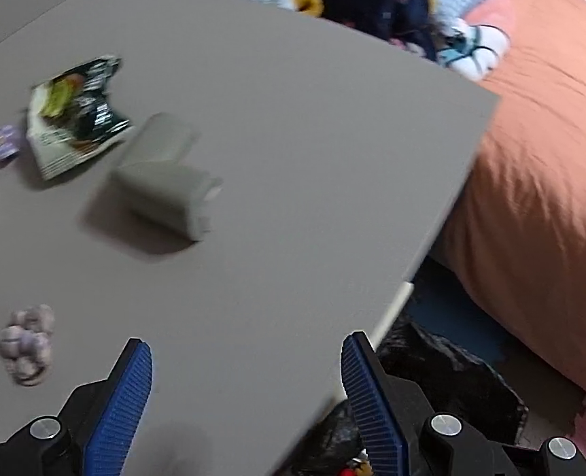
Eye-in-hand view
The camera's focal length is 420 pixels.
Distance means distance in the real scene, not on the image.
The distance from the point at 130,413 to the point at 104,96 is 24 cm.
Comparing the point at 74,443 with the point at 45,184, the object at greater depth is the point at 45,184.
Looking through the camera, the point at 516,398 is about 66 cm away.
